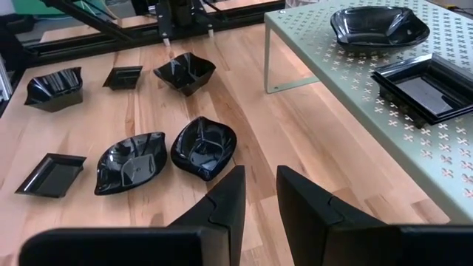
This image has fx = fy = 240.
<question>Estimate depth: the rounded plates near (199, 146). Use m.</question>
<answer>The depth is 0.327m.</answer>
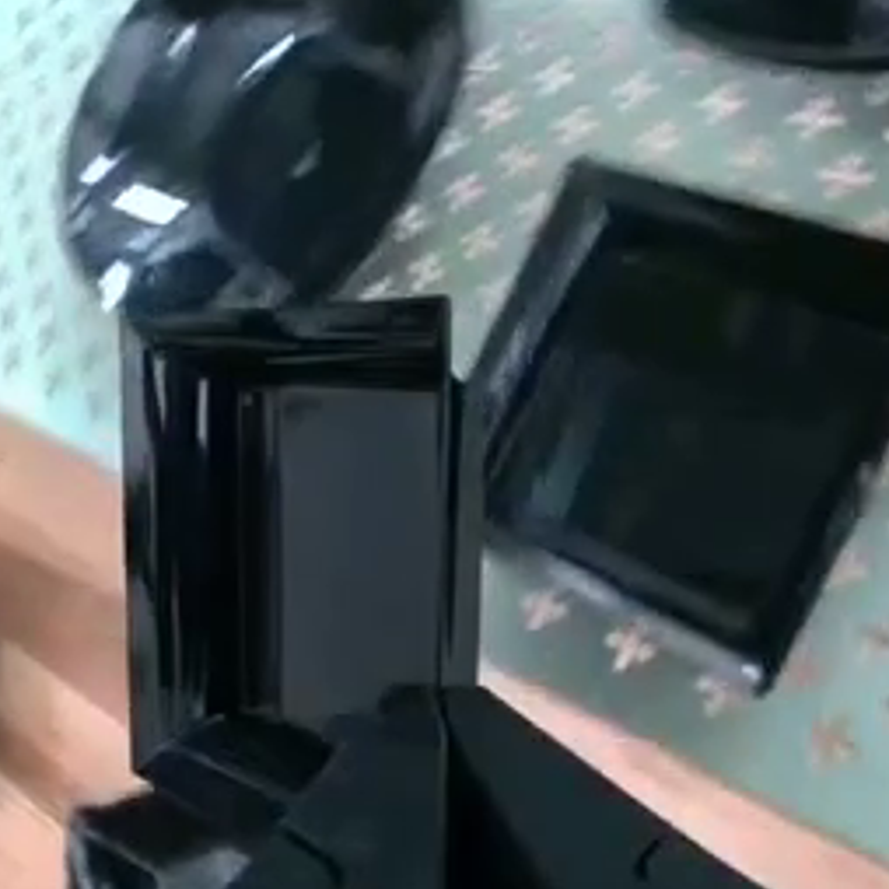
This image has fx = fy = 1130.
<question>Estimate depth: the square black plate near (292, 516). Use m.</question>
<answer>The depth is 0.130m.</answer>
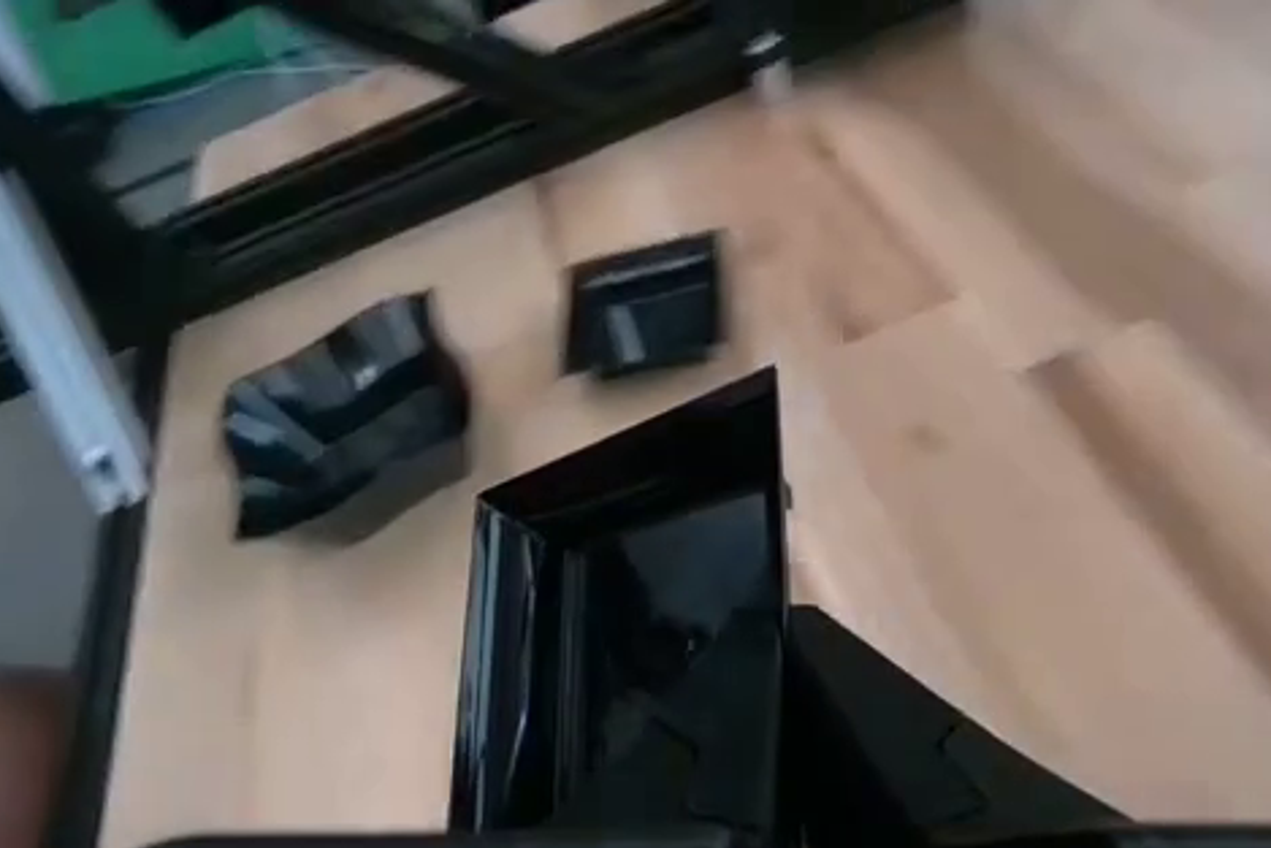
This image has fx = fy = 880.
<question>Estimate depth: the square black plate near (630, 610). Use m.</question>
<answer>The depth is 0.134m.</answer>
